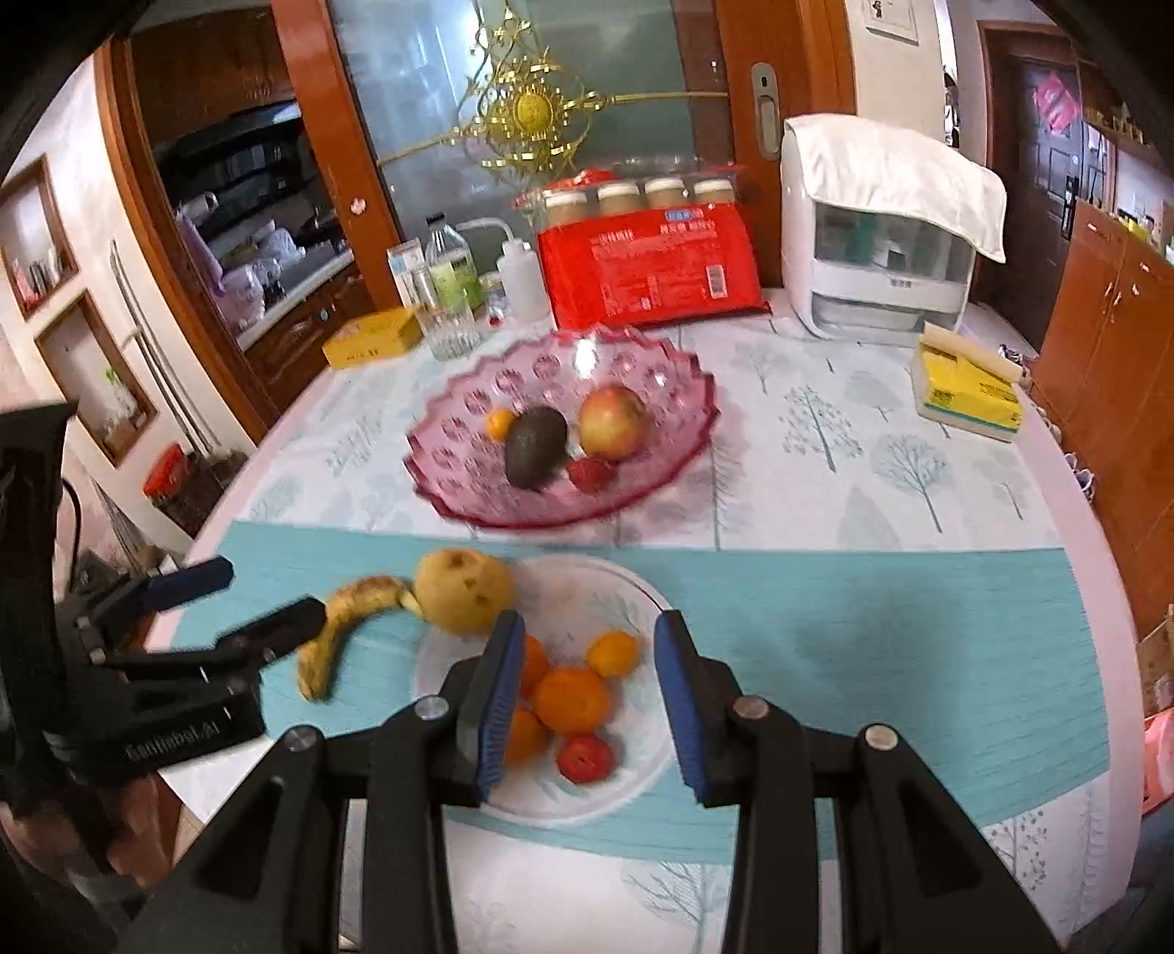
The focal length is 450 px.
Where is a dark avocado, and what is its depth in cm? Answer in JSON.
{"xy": [536, 442], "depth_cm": 38.6}
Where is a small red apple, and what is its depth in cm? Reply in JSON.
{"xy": [613, 422], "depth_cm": 37.1}
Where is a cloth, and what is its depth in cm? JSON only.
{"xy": [907, 187], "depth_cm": 30.0}
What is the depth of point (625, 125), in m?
0.498
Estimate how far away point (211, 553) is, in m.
0.447
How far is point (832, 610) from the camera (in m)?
0.286
